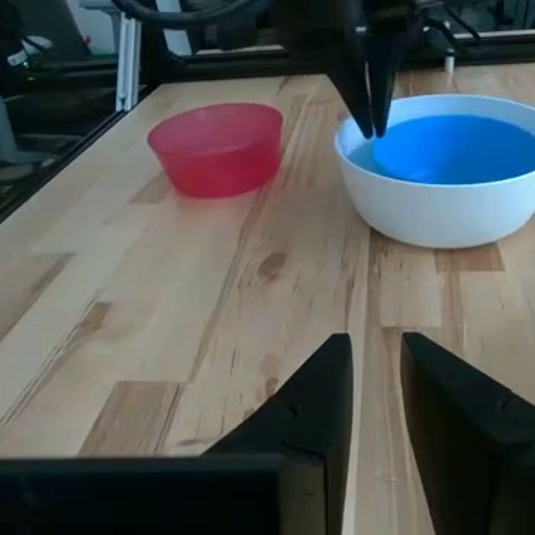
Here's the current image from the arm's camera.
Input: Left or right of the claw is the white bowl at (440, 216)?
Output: right
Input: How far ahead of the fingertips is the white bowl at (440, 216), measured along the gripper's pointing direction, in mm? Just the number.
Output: 200
